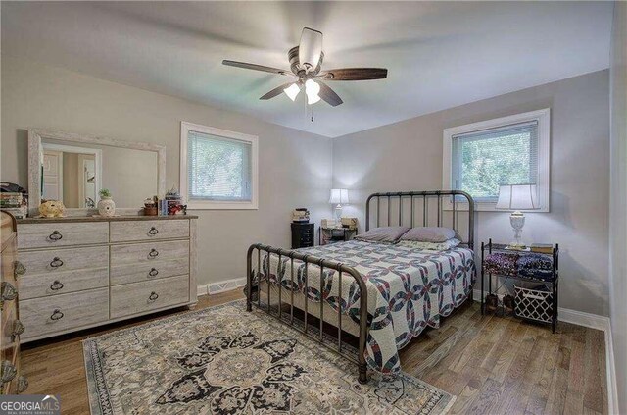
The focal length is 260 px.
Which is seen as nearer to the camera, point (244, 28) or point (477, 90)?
point (244, 28)

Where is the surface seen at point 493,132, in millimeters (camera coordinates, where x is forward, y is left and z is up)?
(3203, -2195, 909)

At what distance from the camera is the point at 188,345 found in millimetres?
2146

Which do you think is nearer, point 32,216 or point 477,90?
point 32,216

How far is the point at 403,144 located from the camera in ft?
13.2

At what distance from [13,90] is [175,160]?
142 centimetres

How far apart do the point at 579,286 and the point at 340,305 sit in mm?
2533

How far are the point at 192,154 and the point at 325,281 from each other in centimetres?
252

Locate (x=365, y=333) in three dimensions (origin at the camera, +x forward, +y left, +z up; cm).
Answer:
(172, -34, -82)

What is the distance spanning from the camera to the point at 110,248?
246cm

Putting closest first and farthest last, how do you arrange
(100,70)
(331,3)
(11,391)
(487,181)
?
(11,391) → (331,3) → (100,70) → (487,181)

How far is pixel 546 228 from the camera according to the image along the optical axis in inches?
110

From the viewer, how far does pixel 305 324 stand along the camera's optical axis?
2.26 meters

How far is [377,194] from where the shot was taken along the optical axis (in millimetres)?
4246

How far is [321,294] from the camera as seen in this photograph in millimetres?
2051

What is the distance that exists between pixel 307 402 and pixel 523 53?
3.16m

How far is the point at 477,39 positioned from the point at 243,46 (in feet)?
6.15

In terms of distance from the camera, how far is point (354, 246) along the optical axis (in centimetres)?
326

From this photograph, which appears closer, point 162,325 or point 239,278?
point 162,325

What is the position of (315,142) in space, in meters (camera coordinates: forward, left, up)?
(4.87, -0.05, 1.20)

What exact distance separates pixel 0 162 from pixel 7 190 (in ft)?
1.06

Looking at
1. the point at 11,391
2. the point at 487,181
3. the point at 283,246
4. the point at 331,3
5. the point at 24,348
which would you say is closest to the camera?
the point at 11,391

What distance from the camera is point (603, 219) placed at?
249 cm
